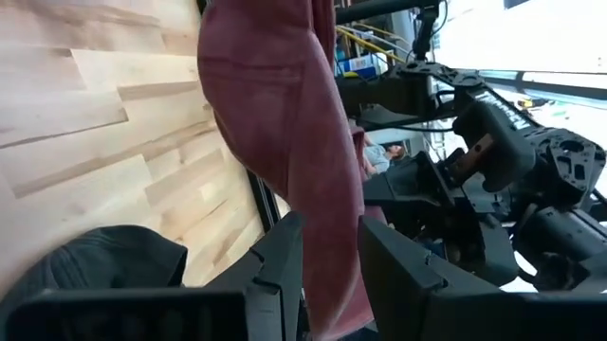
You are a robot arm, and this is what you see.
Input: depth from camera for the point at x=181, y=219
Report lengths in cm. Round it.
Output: I'd estimate 55 cm.
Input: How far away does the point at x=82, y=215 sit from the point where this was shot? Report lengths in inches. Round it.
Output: 14 in from the camera.
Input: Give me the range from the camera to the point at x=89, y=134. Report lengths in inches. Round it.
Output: That's 15 in.
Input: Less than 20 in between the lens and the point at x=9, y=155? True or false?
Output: True.
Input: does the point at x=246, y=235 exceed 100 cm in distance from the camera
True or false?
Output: False.
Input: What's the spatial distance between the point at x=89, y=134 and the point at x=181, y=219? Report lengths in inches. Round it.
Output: Somewhere around 8 in.
